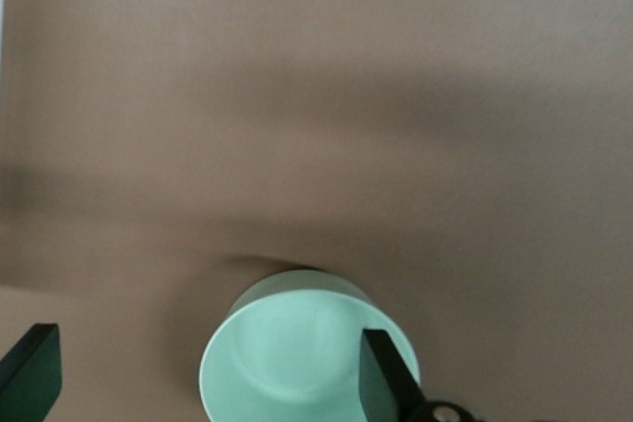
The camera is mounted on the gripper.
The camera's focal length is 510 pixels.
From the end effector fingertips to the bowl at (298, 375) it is 7.3 inches.
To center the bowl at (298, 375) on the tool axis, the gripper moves 1.8 inches to the right and 3.5 inches down.
